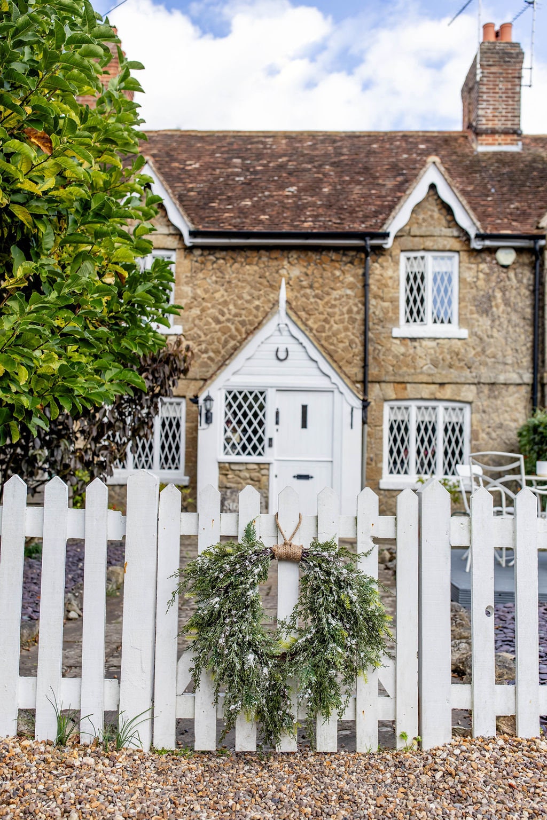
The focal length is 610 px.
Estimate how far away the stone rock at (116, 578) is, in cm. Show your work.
Opposite edges: (114, 565), (114, 592)
Real span ~ 29.4 cm
Span in the image = 592 - 565 = 27 px
Depth = focal length * real span / span in the image = 610 * 29.4 / 27 = 664.2 cm
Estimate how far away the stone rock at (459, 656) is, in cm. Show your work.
Opposite edges: (460, 638), (460, 675)
Real span ~ 25.8 cm
Span in the image = 675 - 638 = 37 px
Depth = focal length * real span / span in the image = 610 * 25.8 / 37 = 425.4 cm
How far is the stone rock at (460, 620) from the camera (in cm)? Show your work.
Opposite edges: (456, 602), (457, 639)
Real span ~ 30.6 cm
Span in the image = sqrt((457 - 456)**2 + (639 - 602)**2) = 37 px
Depth = focal length * real span / span in the image = 610 * 30.6 / 37 = 504.5 cm
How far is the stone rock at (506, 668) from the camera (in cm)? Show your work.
Opposite edges: (505, 651), (505, 684)
Real span ~ 19.3 cm
Span in the image = 684 - 651 = 33 px
Depth = focal length * real span / span in the image = 610 * 19.3 / 33 = 356.8 cm
